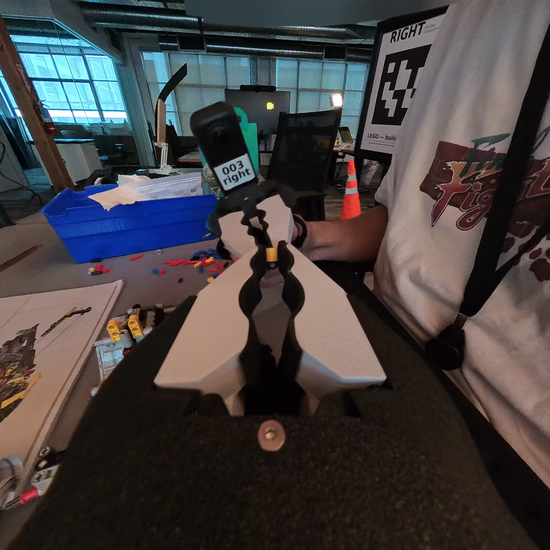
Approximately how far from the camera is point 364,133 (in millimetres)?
711

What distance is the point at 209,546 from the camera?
37 millimetres

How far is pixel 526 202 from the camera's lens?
169 mm

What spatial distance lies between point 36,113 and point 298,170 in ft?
13.198

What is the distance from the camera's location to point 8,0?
3.385m

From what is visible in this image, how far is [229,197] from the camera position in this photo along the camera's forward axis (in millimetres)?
257

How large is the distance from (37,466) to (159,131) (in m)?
1.569

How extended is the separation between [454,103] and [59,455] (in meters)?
0.430

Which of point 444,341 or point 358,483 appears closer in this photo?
point 358,483

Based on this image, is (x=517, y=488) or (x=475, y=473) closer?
(x=475, y=473)

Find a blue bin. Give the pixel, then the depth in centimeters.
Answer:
[128,220], 42.5 centimeters

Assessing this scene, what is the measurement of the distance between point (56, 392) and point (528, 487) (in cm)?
36.5

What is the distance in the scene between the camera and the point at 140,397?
0.060 m

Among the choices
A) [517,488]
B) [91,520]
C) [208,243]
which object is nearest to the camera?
[91,520]

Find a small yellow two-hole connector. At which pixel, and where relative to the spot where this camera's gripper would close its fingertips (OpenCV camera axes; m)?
(271, 254), offset (-0.002, 0.002, -0.016)

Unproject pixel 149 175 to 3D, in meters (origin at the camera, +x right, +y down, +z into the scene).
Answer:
(-0.550, -0.438, 1.015)

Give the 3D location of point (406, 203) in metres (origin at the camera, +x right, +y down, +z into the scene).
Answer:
(0.154, -0.084, 0.269)

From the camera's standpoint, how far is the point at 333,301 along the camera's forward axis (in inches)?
3.69

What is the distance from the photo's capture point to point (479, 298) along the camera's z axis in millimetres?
196
